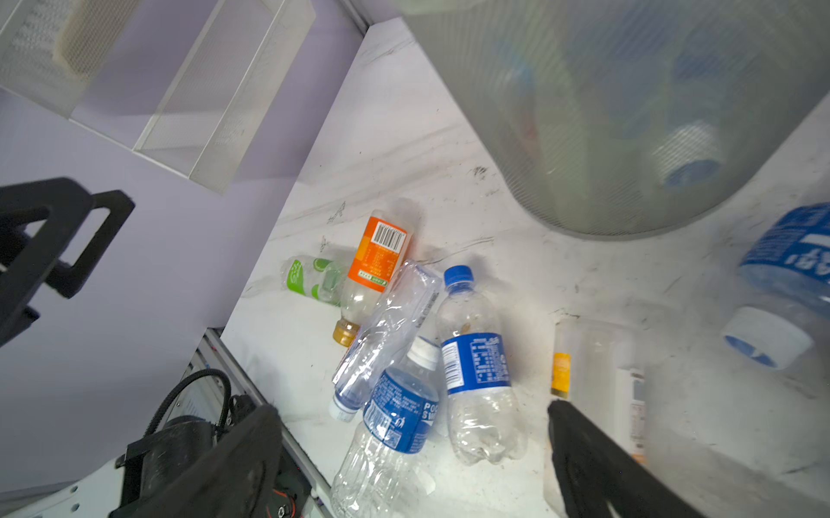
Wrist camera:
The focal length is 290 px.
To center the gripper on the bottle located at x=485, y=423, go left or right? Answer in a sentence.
Measured against the claw, the bottle located at x=485, y=423 lies right.
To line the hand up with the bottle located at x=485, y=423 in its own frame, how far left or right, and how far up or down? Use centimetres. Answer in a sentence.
To line the gripper up with the bottle located at x=485, y=423 in its own frame, it should move 5.7 centimetres to the right and 12.1 centimetres down.
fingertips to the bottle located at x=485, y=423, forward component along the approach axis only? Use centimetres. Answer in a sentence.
Depth-wise, along the approach, the bottle located at x=485, y=423 lies in front of the fingers by 8.3 centimetres.
